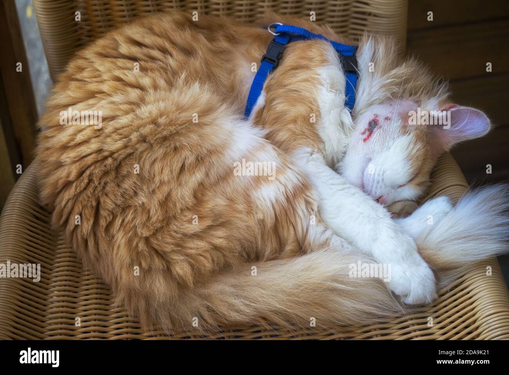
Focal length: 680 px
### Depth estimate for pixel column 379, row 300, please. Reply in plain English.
That's 58.3 cm.

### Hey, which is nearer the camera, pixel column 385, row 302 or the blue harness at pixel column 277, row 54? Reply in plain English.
Pixel column 385, row 302 sits closer.

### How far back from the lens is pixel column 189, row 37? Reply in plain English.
About 70.1 cm from the camera.

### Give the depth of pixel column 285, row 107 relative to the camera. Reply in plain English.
Maybe 67.0 cm.

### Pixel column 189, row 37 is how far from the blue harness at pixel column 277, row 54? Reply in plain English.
Looks like 9.3 cm.

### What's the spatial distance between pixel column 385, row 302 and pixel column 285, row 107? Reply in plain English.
I get 21.2 cm.

